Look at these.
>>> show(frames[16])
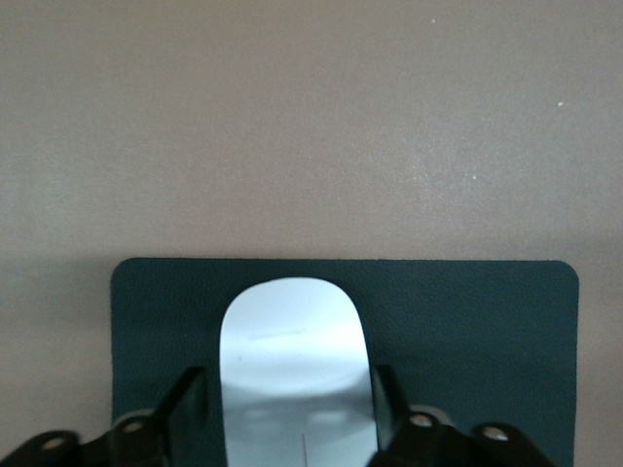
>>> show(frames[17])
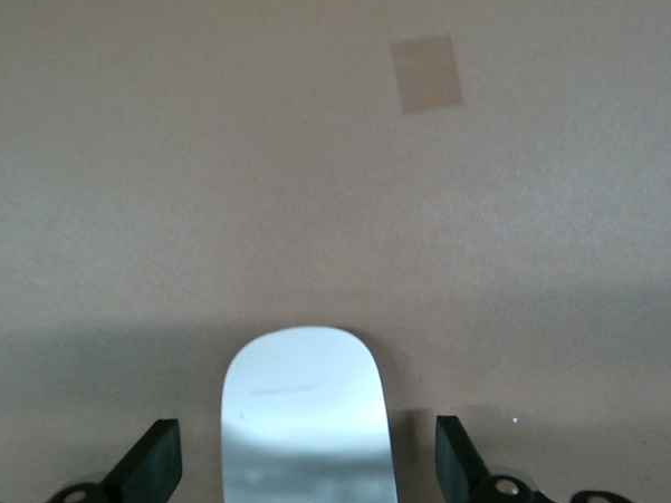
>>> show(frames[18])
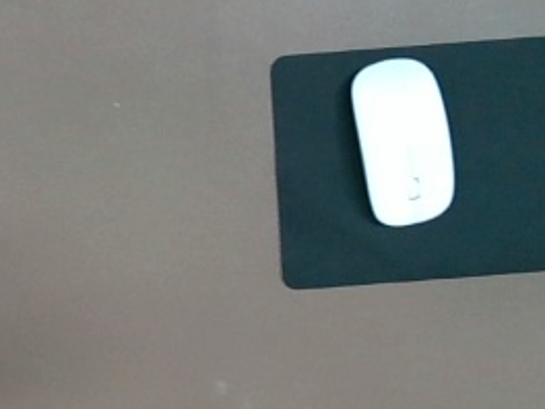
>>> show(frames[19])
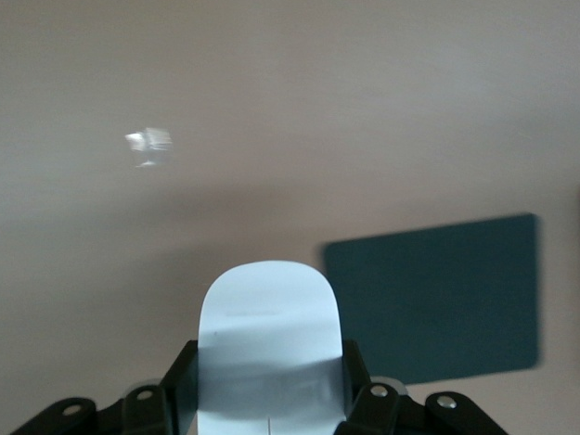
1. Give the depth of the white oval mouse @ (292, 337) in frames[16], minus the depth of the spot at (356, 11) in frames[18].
-399 millimetres
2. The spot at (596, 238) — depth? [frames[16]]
166 millimetres
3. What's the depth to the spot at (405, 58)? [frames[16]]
161 millimetres
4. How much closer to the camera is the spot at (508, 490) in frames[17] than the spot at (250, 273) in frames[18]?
468 millimetres
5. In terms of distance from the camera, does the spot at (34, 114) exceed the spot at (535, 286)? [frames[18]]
no
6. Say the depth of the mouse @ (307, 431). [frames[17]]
145 millimetres
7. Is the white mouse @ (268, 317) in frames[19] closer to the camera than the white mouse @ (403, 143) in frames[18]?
yes
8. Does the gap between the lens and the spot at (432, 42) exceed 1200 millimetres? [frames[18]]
no
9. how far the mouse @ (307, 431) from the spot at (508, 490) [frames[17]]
68 millimetres
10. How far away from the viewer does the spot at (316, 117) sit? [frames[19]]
310 millimetres
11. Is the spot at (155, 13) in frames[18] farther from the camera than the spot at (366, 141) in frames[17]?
yes
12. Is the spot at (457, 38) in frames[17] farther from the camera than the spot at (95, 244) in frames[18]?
no
